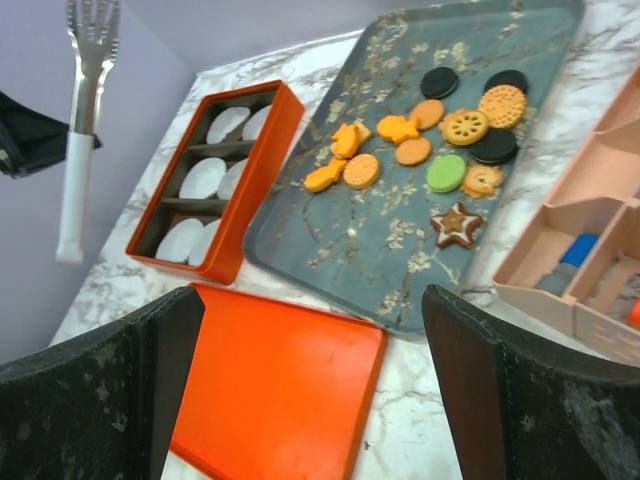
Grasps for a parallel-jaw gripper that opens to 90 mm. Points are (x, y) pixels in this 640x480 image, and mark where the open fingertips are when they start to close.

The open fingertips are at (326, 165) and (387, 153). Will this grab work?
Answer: Yes

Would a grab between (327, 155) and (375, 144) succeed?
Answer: Yes

